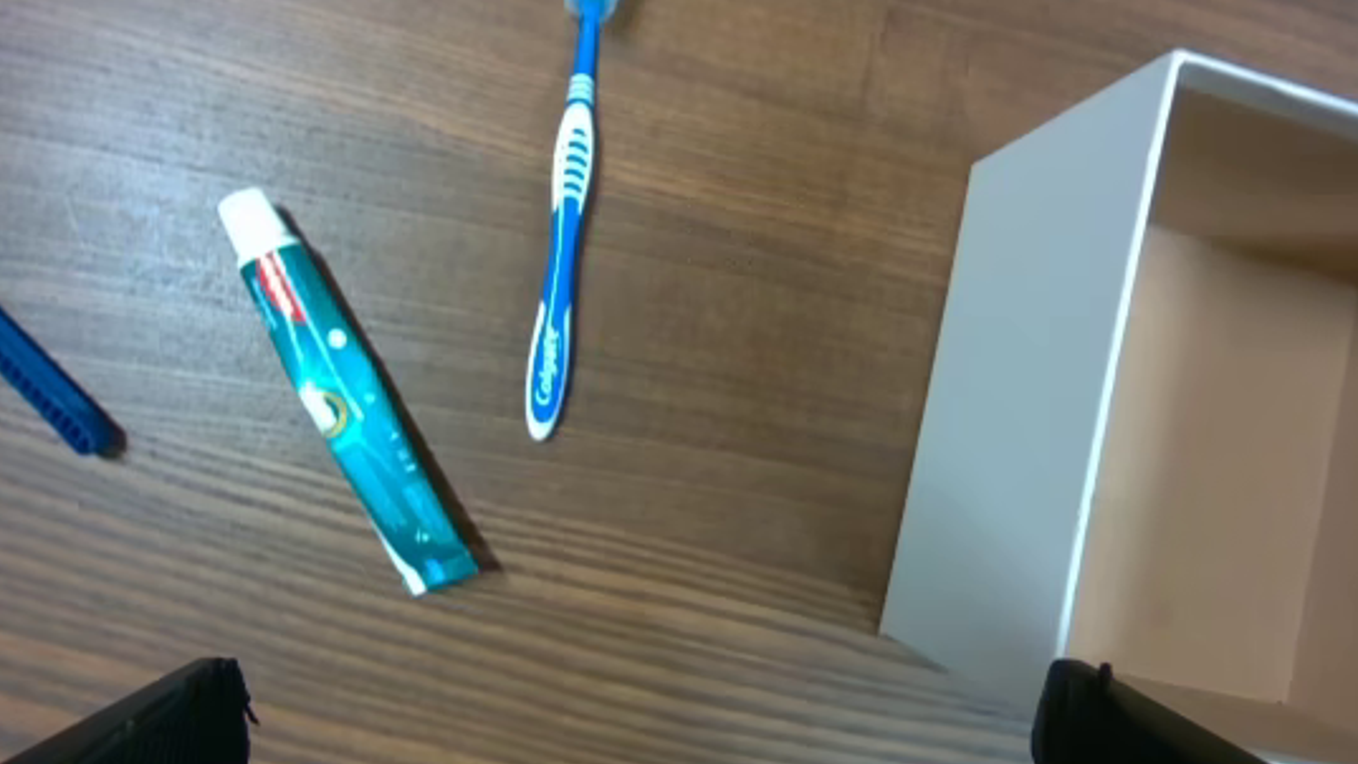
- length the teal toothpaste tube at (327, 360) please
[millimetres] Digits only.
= 144
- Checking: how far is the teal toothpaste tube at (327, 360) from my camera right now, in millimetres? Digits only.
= 264
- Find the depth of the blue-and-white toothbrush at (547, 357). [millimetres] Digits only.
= 283
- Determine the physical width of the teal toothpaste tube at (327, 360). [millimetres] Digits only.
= 25
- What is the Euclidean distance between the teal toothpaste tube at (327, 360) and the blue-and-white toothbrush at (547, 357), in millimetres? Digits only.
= 71
